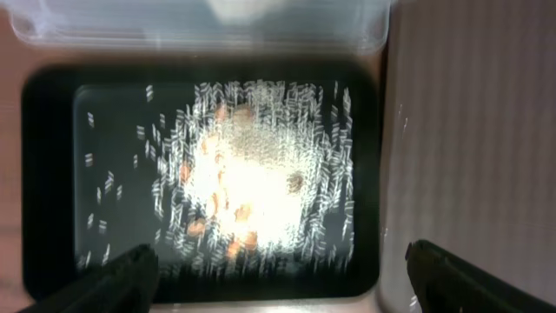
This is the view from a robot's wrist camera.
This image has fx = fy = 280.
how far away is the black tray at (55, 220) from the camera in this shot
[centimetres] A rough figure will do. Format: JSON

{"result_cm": 23}

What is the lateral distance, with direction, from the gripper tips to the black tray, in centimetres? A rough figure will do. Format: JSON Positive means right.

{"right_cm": -19}

